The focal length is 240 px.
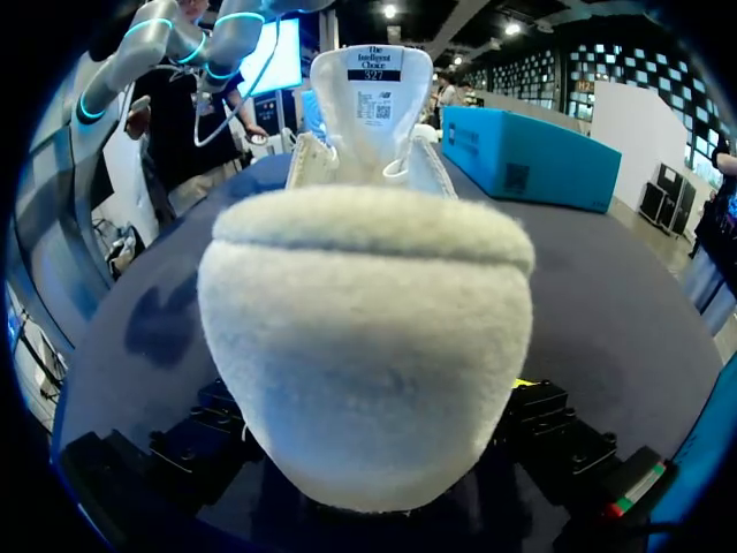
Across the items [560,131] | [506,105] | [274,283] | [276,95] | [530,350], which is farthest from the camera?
[506,105]

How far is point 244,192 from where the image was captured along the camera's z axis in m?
0.43

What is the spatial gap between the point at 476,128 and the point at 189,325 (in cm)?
49.2

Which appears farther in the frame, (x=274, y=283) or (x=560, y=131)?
(x=560, y=131)

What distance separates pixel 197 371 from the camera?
0.13 m

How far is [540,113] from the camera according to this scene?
418.9cm

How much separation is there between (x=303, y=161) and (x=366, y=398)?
97 millimetres

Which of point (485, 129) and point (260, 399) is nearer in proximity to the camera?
point (260, 399)

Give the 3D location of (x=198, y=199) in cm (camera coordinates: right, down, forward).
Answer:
(-48.7, -21.8, 46.8)

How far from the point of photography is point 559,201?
0.33 m

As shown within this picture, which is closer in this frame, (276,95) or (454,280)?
(454,280)

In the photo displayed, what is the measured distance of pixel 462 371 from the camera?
0.138 feet

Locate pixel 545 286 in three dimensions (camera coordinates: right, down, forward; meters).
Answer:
(0.145, 0.003, 0.185)

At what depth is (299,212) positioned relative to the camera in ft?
0.13

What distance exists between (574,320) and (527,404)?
143mm

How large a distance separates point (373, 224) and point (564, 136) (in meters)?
0.41

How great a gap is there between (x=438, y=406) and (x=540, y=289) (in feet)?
0.62

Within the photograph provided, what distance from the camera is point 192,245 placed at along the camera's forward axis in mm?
274

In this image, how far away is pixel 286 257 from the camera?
0.134 ft

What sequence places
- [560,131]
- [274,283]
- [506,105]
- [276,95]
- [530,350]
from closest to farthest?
[274,283] → [530,350] → [560,131] → [276,95] → [506,105]

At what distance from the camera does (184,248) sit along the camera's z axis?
27.1 centimetres

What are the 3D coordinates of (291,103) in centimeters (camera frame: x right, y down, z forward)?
(-174.9, -339.1, 339.2)

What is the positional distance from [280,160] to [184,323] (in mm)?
681
